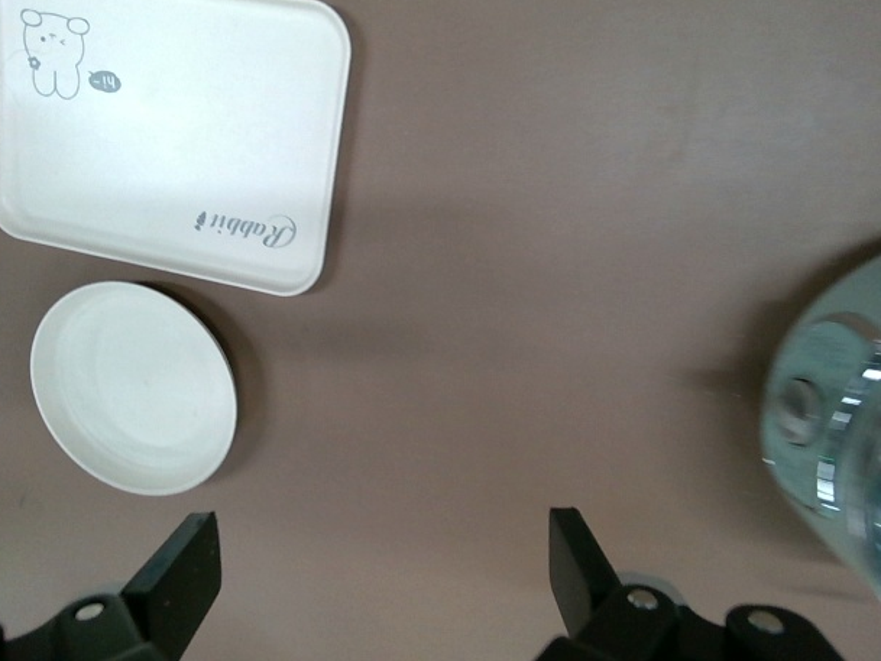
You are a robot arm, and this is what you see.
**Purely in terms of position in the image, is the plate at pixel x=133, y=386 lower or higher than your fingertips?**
Higher

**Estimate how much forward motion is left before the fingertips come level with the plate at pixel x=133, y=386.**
34.4 cm

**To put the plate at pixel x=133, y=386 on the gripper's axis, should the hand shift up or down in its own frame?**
Down

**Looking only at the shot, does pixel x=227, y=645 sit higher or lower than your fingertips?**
Lower

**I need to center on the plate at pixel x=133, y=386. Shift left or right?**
Left

